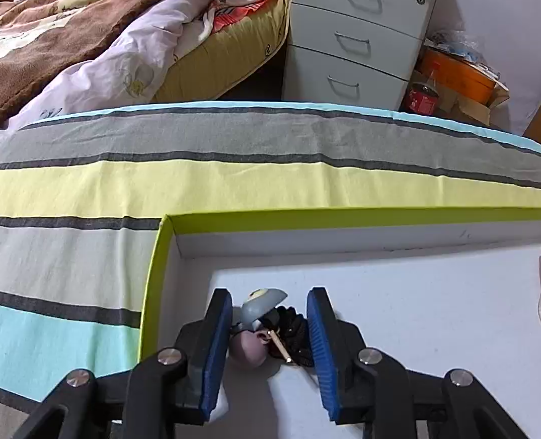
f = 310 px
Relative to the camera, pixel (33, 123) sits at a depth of 20.7 centimetres.
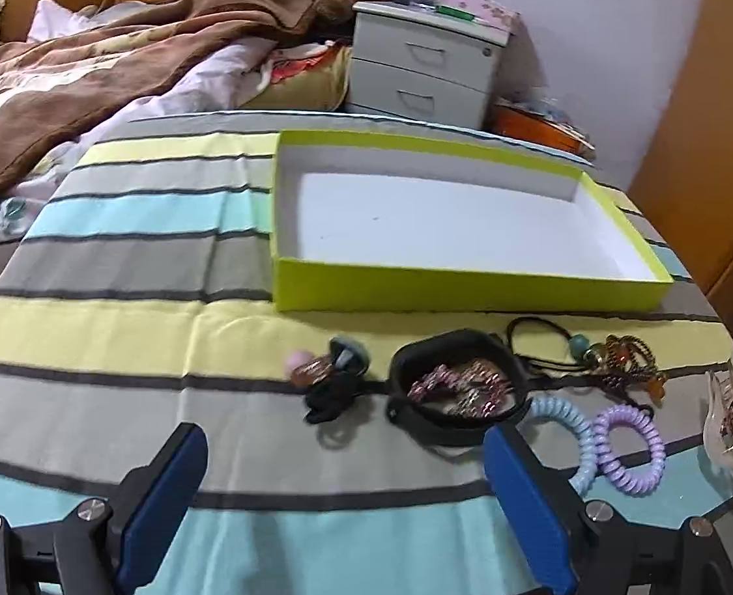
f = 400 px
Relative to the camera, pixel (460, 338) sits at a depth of 18.4 centimetres.
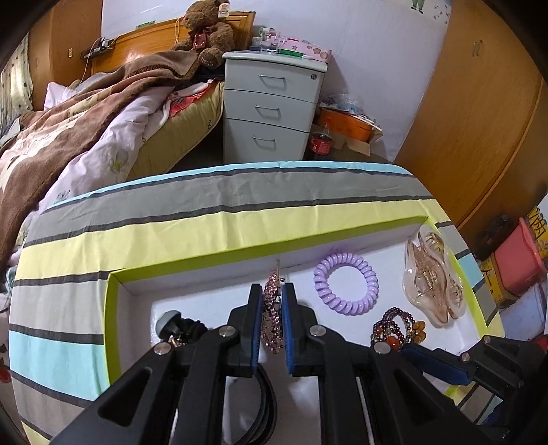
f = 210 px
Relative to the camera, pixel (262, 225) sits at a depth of 18.0 centimetres.
